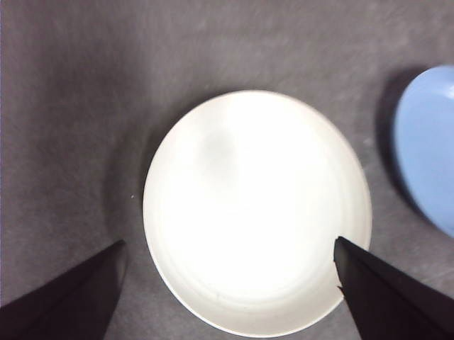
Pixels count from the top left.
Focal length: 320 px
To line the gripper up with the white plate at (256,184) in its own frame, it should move 2.1 cm right and 4.5 cm down.
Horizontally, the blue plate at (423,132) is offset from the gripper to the right.
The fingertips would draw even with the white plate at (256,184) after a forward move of 16.9 cm.
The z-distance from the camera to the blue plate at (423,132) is 36.5 cm.
